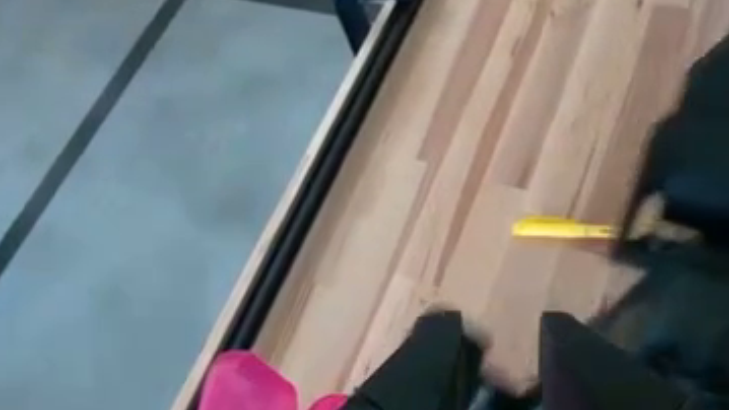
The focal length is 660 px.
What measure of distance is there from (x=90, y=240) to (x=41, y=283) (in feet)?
0.514

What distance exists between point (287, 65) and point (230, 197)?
0.453 m

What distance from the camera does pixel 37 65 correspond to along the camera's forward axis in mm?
2262

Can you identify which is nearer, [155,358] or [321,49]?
[155,358]

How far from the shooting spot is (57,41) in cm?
230.2

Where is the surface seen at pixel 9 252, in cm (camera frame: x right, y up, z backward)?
(-93.9, -13.1, -188.1)

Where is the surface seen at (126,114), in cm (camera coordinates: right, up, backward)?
(-68.5, 26.2, -204.1)

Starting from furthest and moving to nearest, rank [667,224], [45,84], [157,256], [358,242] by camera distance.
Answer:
[45,84]
[157,256]
[358,242]
[667,224]

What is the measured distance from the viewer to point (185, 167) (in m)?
1.872

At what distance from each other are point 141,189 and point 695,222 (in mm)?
1772

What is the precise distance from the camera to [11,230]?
1.917m

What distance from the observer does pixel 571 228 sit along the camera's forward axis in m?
0.559

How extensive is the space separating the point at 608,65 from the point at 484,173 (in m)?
0.171

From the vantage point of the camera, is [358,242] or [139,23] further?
[139,23]

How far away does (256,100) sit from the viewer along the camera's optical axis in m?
1.940

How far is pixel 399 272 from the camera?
0.586 metres

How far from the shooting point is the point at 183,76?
2065mm

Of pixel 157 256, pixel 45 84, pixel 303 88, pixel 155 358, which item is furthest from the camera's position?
pixel 45 84

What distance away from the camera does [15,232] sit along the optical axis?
6.279ft

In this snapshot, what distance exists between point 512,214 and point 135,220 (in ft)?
4.717

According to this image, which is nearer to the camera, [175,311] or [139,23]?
[175,311]

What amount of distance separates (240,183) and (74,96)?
0.712 meters

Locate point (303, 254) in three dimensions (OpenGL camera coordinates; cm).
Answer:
(-5.4, -4.7, -62.3)
